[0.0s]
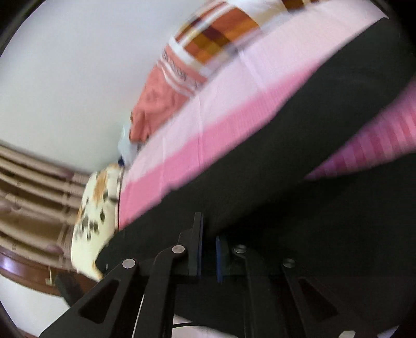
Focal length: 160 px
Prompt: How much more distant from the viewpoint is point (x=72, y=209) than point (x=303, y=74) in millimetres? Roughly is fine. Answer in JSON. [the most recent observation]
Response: {"answer_mm": 603}

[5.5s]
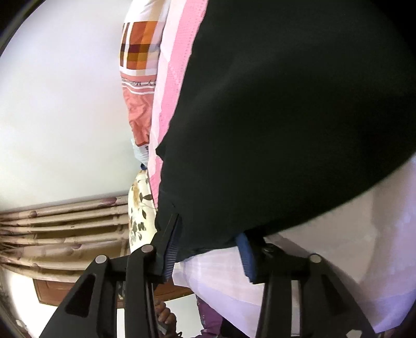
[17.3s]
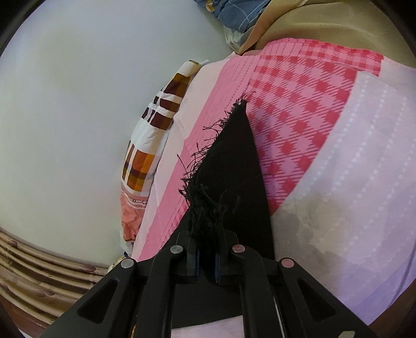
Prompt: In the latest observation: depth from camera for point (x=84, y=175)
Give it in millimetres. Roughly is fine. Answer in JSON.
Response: {"answer_mm": 653}

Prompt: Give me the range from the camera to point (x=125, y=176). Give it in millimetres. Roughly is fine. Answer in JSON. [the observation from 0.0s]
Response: {"answer_mm": 655}

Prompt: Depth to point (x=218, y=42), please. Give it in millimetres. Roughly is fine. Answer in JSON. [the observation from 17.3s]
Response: {"answer_mm": 521}

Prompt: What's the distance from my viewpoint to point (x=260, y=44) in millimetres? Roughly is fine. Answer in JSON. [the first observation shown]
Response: {"answer_mm": 252}

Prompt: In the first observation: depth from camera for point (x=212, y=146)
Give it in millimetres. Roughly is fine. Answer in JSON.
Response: {"answer_mm": 295}

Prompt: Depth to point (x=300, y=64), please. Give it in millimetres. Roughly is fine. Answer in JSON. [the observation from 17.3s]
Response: {"answer_mm": 127}

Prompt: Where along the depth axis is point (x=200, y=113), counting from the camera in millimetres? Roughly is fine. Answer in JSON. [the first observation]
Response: {"answer_mm": 349}

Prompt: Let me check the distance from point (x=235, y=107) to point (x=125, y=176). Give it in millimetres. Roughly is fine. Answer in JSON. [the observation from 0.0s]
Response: {"answer_mm": 582}

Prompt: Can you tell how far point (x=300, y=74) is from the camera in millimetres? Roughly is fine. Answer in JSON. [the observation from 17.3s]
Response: {"answer_mm": 129}

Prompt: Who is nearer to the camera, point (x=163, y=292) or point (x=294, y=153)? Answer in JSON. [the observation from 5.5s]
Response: {"answer": "point (x=294, y=153)"}

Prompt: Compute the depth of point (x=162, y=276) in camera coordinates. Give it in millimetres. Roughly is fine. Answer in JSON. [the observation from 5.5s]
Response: {"answer_mm": 62}

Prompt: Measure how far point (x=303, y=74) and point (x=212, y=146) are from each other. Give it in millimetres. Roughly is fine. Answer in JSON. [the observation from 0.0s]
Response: {"answer_mm": 210}

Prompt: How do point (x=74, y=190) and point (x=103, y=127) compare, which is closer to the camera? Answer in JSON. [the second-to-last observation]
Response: {"answer": "point (x=103, y=127)"}

